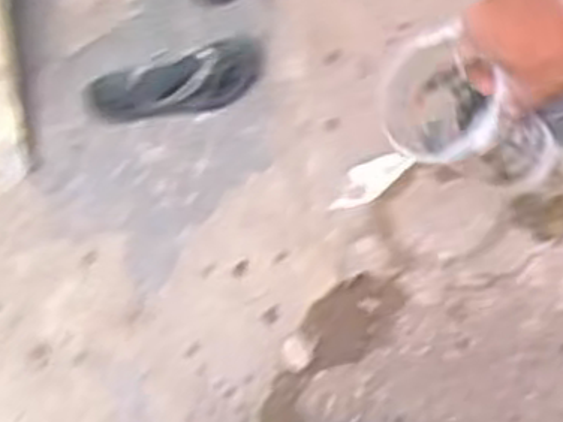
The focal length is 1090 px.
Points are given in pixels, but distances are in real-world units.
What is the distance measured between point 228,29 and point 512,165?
31.67 inches

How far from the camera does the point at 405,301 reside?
52.73 inches

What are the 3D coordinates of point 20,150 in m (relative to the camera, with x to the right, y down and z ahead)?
(-0.343, -0.078, 1.504)

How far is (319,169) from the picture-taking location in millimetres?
1439

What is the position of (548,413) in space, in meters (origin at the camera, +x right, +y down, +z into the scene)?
(0.318, 0.241, 1.266)

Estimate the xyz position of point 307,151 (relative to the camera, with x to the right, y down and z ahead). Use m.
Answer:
(0.035, -0.076, 1.436)

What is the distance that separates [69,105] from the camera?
151.8cm

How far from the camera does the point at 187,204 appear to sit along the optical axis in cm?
146.4

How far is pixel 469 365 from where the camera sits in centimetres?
130.2

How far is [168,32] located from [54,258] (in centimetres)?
34.6

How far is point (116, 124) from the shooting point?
150.6cm

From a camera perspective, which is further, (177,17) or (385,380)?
(177,17)

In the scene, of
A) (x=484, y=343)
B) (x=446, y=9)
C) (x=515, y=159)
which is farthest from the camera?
(x=446, y=9)

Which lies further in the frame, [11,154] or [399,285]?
[11,154]

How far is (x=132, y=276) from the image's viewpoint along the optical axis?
56.97 inches

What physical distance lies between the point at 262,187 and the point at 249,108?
0.107 metres

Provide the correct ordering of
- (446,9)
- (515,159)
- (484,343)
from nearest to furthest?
(515,159) < (484,343) < (446,9)

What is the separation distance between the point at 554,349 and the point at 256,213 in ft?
1.412

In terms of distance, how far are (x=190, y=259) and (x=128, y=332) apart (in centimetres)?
12.2

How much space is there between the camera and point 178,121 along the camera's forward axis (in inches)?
58.72

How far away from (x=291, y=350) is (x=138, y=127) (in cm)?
37.7

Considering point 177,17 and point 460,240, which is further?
point 177,17

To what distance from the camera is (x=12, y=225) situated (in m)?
1.483
